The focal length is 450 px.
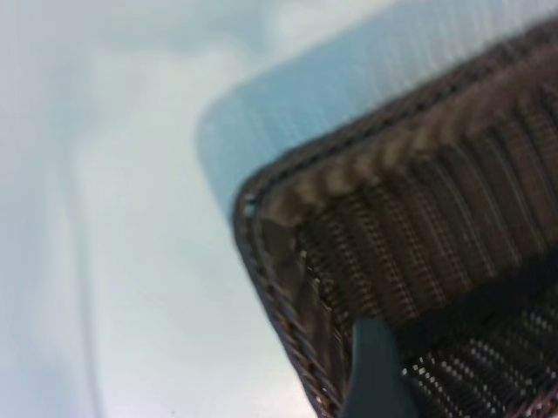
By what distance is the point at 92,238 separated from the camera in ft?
0.802

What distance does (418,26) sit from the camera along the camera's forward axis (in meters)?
0.233

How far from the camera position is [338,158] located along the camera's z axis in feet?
0.772

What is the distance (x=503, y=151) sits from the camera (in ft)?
0.806

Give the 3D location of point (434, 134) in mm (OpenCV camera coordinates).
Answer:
(80, -33, 240)

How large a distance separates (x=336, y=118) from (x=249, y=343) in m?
0.137

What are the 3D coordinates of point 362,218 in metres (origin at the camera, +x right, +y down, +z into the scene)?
(0.042, 0.011, 0.246)

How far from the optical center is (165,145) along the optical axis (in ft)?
0.775

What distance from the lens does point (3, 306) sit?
0.250 meters

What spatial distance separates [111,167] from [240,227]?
0.074 meters

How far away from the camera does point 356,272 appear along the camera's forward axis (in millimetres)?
249

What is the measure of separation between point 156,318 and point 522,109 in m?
0.231

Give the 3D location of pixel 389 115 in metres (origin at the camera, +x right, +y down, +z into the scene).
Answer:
(0.055, -0.043, 0.236)

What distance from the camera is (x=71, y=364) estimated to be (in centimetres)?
25.8

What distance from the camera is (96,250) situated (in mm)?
246

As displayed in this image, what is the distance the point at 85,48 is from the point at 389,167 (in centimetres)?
16.6

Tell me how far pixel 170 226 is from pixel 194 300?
45 mm

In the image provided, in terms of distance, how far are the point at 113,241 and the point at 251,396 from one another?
0.396 ft
